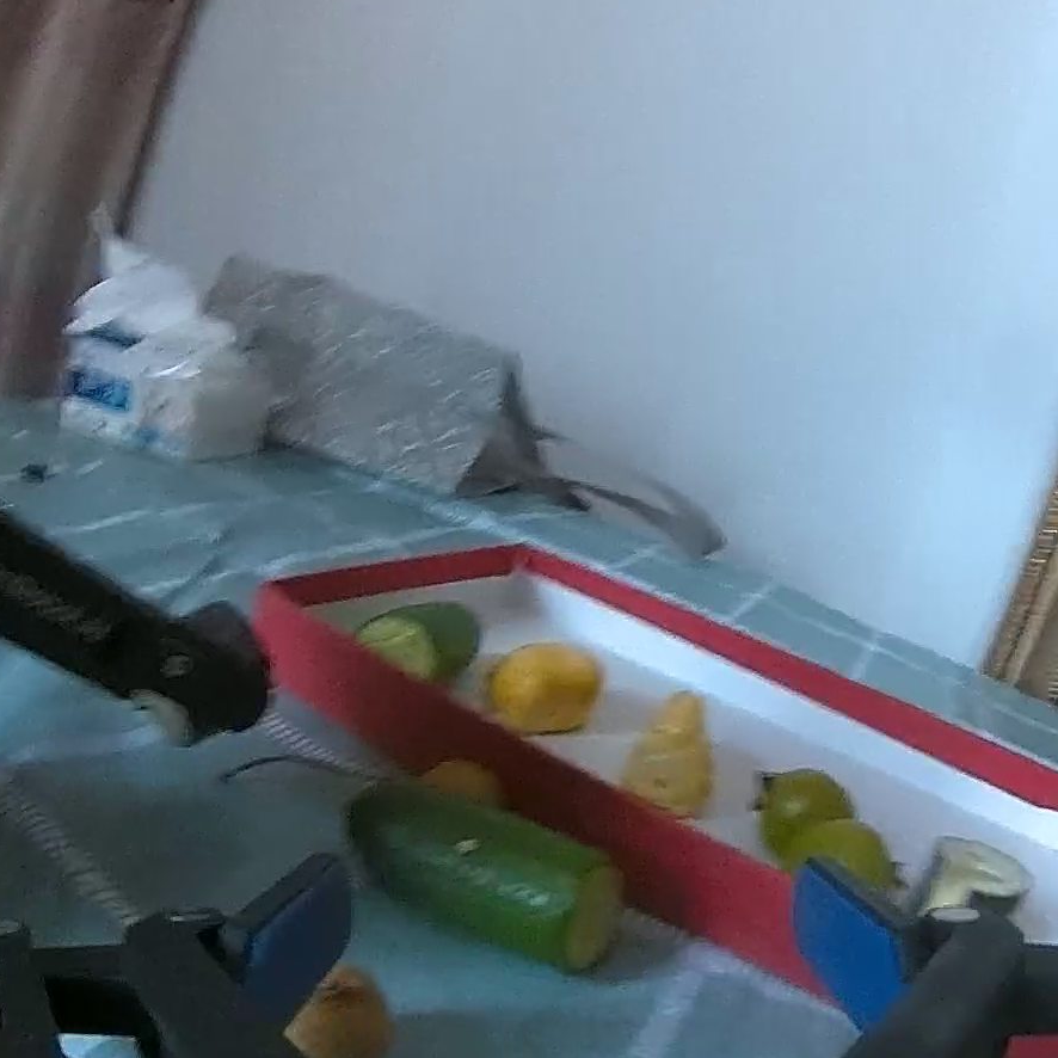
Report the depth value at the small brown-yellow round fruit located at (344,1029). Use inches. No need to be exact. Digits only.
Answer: 6
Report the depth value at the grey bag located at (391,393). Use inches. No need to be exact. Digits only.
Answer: 25
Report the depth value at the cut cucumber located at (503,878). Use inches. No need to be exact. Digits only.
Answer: 8
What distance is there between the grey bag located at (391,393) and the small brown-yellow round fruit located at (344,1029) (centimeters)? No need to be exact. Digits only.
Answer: 56
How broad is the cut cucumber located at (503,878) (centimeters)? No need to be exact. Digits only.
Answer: 3
